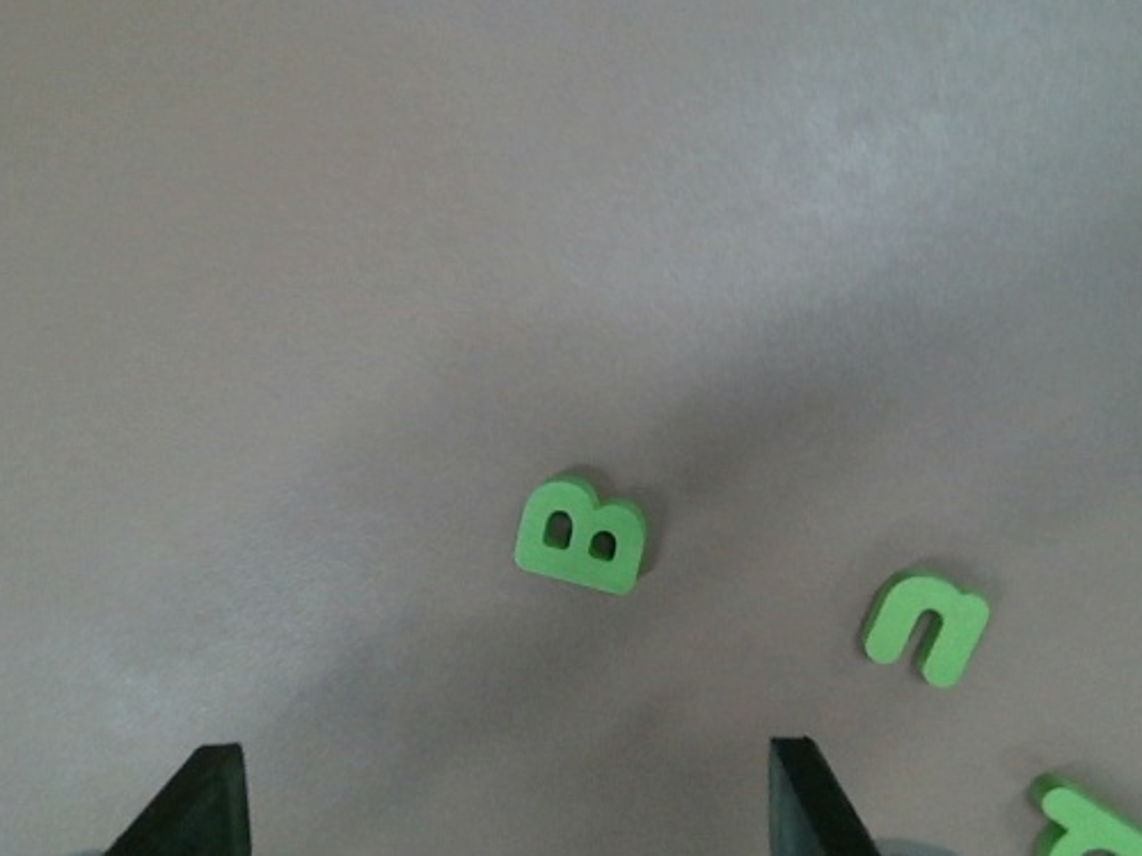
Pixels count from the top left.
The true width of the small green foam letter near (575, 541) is 3.2 cm.
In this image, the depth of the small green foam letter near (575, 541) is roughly 22.6 cm.
